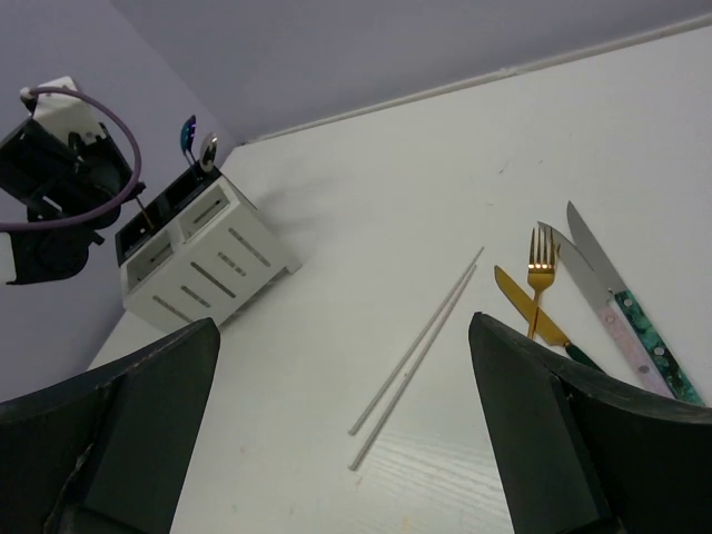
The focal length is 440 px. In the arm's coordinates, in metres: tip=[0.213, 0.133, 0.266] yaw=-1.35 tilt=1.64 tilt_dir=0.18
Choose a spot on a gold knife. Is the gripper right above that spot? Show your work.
Gold knife: at (547, 328)
Spot straight below the gripper: (532, 514)
Offset right in the image ≈ 0.053 m
Offset up in the image ≈ 0.134 m
Image right, in the arm's axes = (cos(yaw), sin(yaw)) = (cos(-1.35), sin(-1.35)) = (0.219, -0.976)
Image up, in the arm's axes = (-sin(yaw), cos(yaw)) = (0.976, 0.219)
Move = offset right · image right + offset up · image up = 0.053 · (0.219, -0.976) + 0.134 · (0.976, 0.219) = (0.142, -0.022) m
New position = tip + move = (0.213, 0.133) + (0.142, -0.022) = (0.355, 0.111) m
Length of the move = √(0.142² + (-0.022)²) = 0.144 m
Lined up (within 0.02 m)? 0.144 ≥ 0.02, so no
